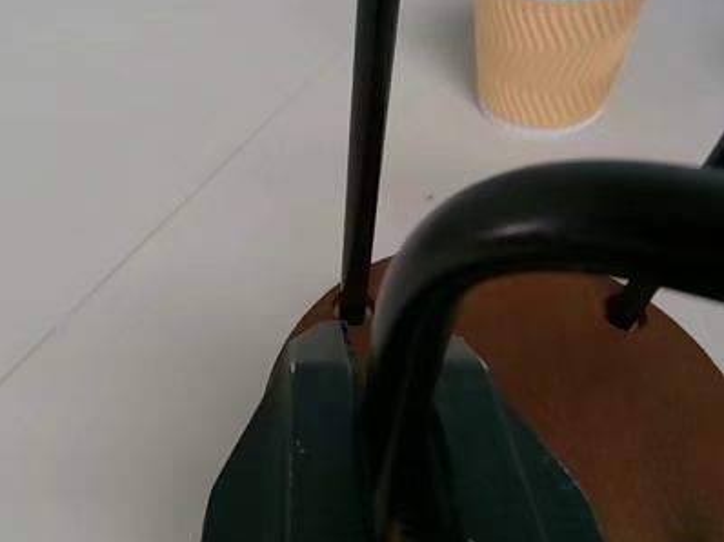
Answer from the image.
(1) What's the depth of point column 339, row 433 in this frame?
[a] 0.141 meters
[b] 0.302 meters
[c] 0.066 meters
Solution: c
(2) Distance of point column 566, row 295 from the lens?
[a] 0.057 meters
[b] 0.090 meters
[c] 0.222 meters
[d] 0.141 meters
Solution: d
(3) If I'm looking through this camera, how far away is point column 650, row 324?
[a] 0.209 meters
[b] 0.312 meters
[c] 0.140 meters
Solution: c
